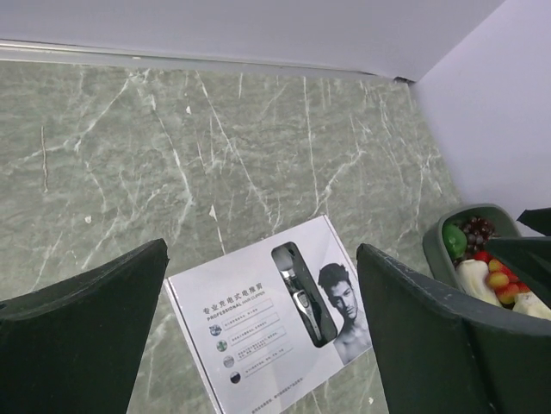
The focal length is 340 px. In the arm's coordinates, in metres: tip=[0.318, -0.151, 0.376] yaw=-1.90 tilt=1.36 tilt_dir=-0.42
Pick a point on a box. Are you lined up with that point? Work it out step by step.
Box: pixel (269, 334)
Where the gripper would land, going straight down: (162, 332)
Error right in the image ≈ 0.127 m
Error up in the image ≈ 0.000 m
Image right, in the arm's axes = (cos(yaw), sin(yaw)) = (cos(-1.90), sin(-1.90)) = (-0.323, -0.946)
Image up, in the arm's axes = (-sin(yaw), cos(yaw)) = (0.946, -0.323)
Move = error right × image right + error up × image up = 0.127 × (-0.323, -0.946) + 0.000 × (0.946, -0.323) = (-0.041, -0.120) m
New position = tip + move = (0.318, -0.151) + (-0.041, -0.120) = (0.277, -0.271) m
Length of the move = √((-0.041)² + (-0.120)²) = 0.127 m
Lined up (within 0.02 m)? 0.127 ≥ 0.02, so no
